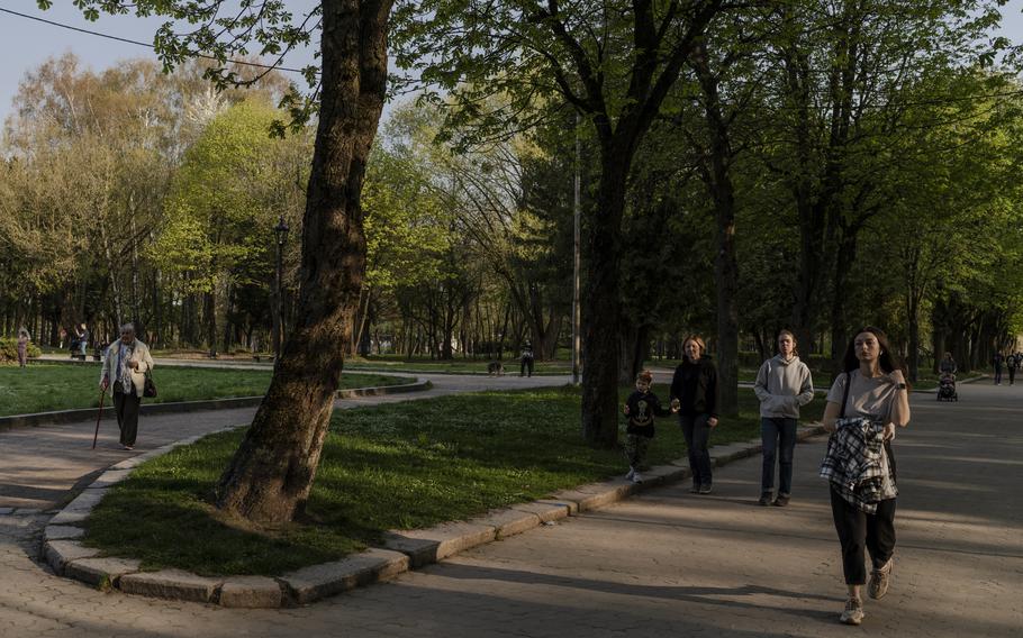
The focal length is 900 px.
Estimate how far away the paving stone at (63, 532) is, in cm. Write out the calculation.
Opposite edges: (43, 532), (83, 532)
True span ≈ 29.6 cm
Span in pixels = 83 - 43 = 40 px
Depth = focal length · true span / span in pixels = 900 · 29.6 / 40 = 666.0 cm
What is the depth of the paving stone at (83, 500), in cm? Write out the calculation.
Opposite edges: (63, 509), (108, 489)
True span ≈ 41.9 cm
Span in pixels = √((108 - 63)² + (509 - 489)²) = 49 px
Depth = focal length · true span / span in pixels = 900 · 41.9 / 49 = 769.6 cm
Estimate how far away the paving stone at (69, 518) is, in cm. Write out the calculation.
Opposite edges: (49, 522), (89, 514)
True span ≈ 32.7 cm
Span in pixels = √((89 - 49)² + (522 - 514)²) = 41 px
Depth = focal length · true span / span in pixels = 900 · 32.7 / 41 = 717.8 cm
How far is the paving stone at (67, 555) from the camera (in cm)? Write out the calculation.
Opposite edges: (41, 551), (97, 551)
True span ≈ 38.3 cm
Span in pixels = 97 - 41 = 56 px
Depth = focal length · true span / span in pixels = 900 · 38.3 / 56 = 615.5 cm
